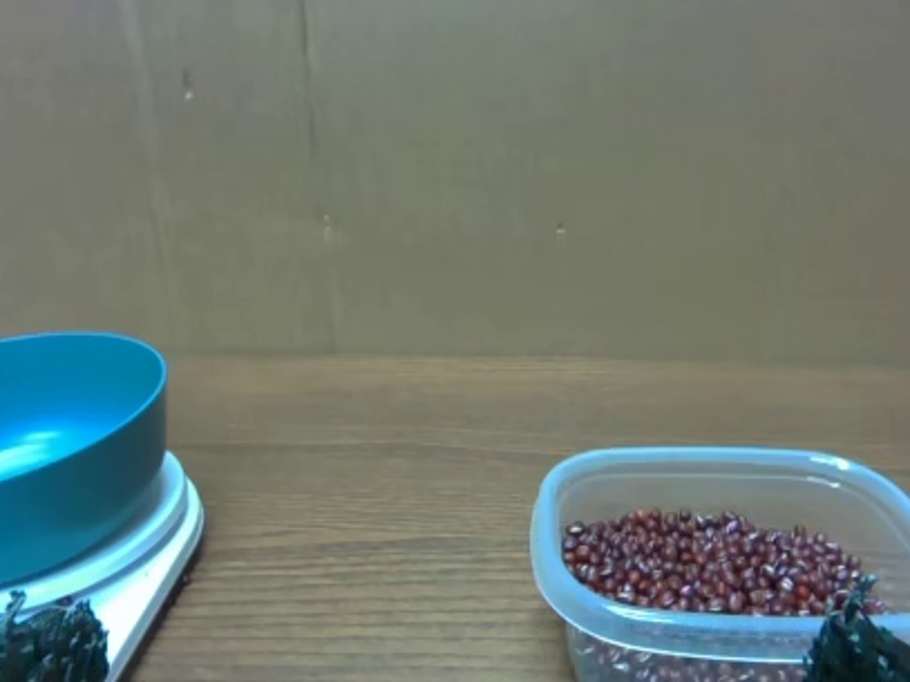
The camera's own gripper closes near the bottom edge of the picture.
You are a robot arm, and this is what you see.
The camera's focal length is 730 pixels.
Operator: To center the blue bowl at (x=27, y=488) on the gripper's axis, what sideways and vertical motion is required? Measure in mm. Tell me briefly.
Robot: It's 177mm left and 89mm down.
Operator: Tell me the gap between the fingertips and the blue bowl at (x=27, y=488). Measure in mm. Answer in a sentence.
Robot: The gap between the jaw tips and the blue bowl at (x=27, y=488) is about 265mm.
